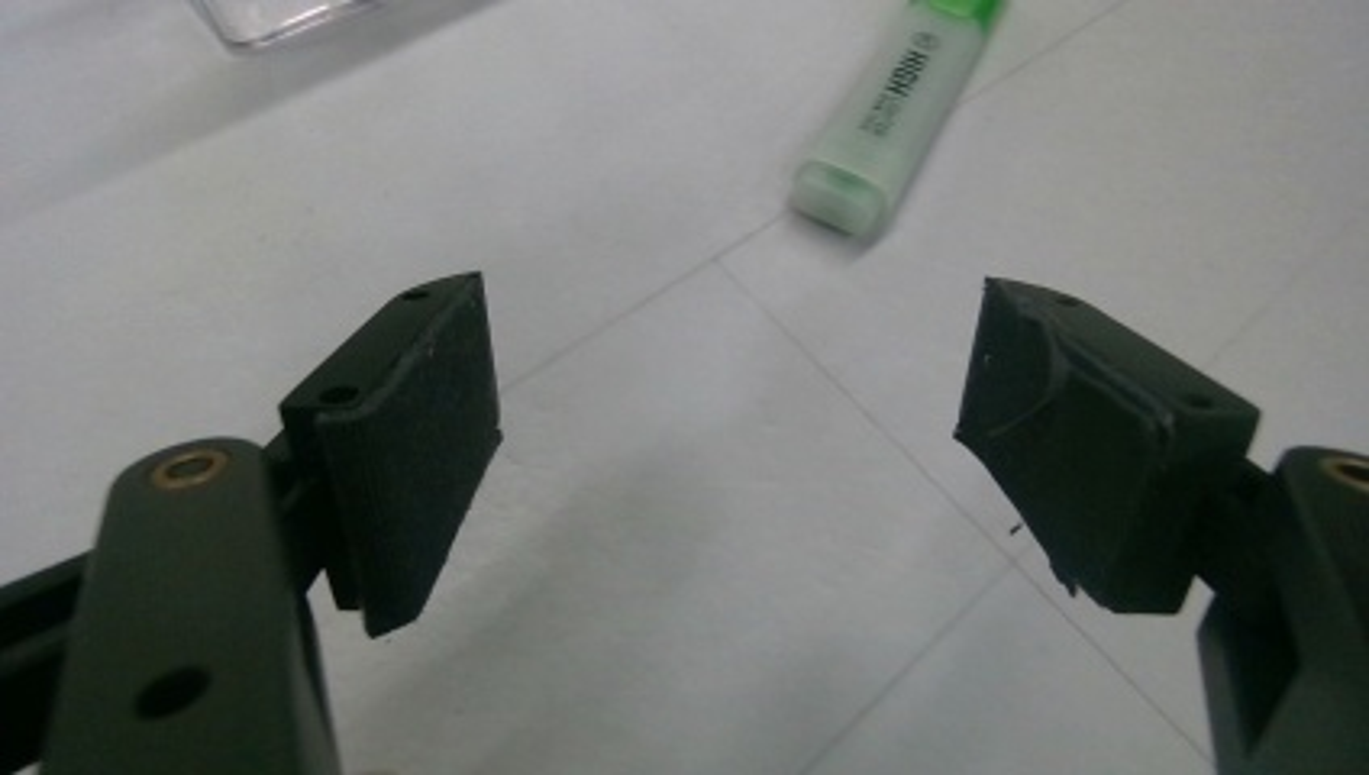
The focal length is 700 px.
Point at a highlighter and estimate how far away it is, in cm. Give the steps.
Position in the image: (892, 111)
Edge pixels: (856, 83), (939, 127)
Size in pixels = sqrt((939 - 856)**2 + (127 - 83)**2) = 94 px
Real size ~ 2.4 cm
Depth = focal length * real size / size in pixels = 700 * 2.4 / 94 = 17.9 cm
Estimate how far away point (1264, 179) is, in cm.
18.9
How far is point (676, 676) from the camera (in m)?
0.125
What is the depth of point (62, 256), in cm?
15.9
